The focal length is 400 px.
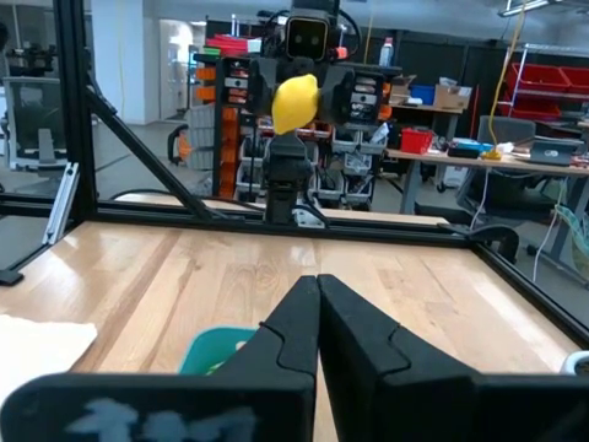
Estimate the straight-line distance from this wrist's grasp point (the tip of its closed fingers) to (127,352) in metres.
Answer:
0.344

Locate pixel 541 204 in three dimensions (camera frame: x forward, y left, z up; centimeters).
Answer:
(271.8, -165.0, 11.1)

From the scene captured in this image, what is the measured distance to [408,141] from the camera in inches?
88.83

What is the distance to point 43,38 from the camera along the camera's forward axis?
371.8cm

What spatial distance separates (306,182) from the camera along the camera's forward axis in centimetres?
71.9

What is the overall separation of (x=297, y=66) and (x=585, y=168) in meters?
2.461

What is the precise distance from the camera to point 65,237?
0.619m

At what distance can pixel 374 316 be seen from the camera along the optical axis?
0.254 feet

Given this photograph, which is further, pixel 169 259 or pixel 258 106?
pixel 169 259

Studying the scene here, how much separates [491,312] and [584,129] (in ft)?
11.852

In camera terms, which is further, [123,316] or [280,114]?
[123,316]

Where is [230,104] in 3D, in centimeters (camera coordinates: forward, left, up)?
(231.4, 38.1, 67.9)

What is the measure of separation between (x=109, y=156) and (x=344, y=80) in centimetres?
356.0

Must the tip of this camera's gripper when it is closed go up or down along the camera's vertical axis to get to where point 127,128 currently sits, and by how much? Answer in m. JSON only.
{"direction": "up", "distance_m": 0.175}

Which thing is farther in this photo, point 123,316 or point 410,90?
point 410,90

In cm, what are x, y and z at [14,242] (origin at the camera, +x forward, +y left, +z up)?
(223.0, 164.1, -12.5)

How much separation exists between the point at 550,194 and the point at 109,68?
4507 mm

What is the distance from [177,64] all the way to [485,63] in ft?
10.828

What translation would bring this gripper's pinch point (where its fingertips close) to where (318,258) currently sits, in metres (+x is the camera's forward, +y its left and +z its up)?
(0.533, -0.032, -0.041)

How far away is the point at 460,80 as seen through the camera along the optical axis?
3.652 meters

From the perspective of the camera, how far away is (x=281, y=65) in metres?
0.448

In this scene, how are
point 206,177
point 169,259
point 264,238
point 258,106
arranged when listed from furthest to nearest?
point 206,177 → point 264,238 → point 169,259 → point 258,106

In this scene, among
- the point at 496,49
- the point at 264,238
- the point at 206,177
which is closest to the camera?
the point at 264,238

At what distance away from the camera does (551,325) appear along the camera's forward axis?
1.714 feet

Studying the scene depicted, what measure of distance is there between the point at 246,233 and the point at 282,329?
642 millimetres

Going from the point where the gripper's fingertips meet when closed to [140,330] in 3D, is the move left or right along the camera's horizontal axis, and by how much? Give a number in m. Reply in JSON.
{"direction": "left", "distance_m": 0.172}

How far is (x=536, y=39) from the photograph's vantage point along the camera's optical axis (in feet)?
12.783
